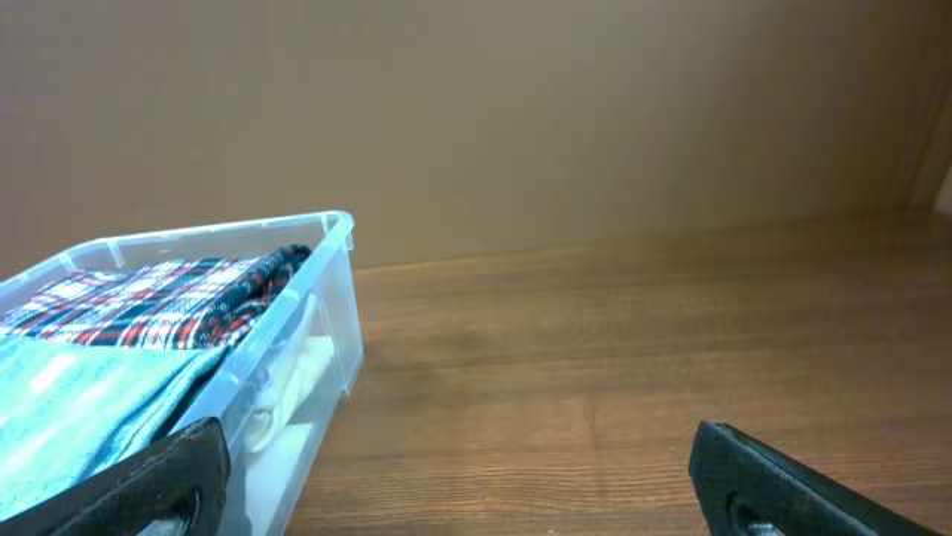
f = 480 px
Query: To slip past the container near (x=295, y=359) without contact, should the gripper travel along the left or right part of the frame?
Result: right
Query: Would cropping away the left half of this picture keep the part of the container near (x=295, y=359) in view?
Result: no
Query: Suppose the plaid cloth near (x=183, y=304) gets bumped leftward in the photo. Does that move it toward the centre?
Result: no
